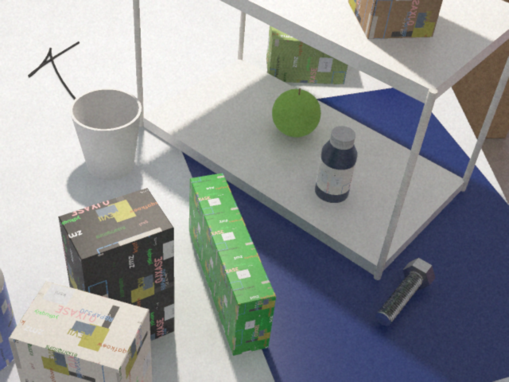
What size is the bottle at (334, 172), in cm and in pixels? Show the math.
True size ≈ 10.3 cm
Edge pixels: (329, 202), (344, 126)
Size in pixels = √((344 − 329)² + (202 − 126)²) = 77 px
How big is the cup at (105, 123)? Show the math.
True size ≈ 12.0 cm
Edge pixels: (105, 88), (105, 179)
Size in pixels = 179 − 88 = 91 px
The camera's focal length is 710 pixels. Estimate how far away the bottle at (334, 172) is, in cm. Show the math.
Distance from the camera = focal length × true size / size in pixels = 710 × 10.3 / 77 = 95.0 cm
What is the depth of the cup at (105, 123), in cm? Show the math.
Distance from the camera = focal length × true size / size in pixels = 710 × 12.0 / 91 = 93.6 cm
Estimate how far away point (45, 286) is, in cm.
58.6
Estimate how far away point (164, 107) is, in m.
1.04
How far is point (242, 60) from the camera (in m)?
1.15
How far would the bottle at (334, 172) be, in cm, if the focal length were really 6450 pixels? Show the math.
Distance from the camera = focal length × true size / size in pixels = 6450 × 10.3 / 77 = 862.8 cm
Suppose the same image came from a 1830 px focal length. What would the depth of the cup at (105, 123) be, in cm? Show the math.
Distance from the camera = focal length × true size / size in pixels = 1830 × 12.0 / 91 = 241.3 cm
